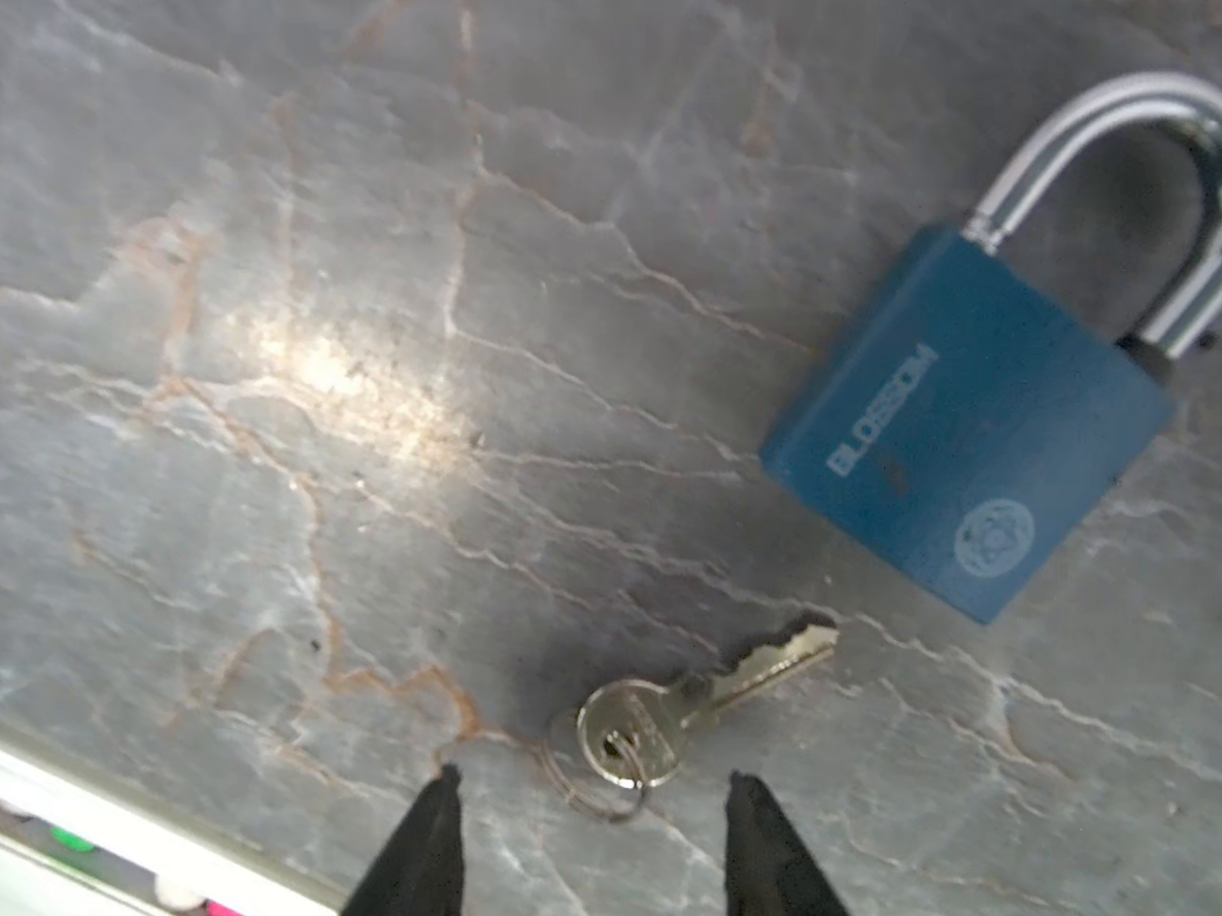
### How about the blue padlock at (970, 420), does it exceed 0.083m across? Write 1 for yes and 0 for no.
0

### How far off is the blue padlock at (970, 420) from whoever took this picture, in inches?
That's 3.3in.

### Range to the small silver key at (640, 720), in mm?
Roughly 110mm from the viewpoint.

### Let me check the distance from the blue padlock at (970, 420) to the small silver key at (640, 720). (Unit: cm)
Close to 6.5cm.

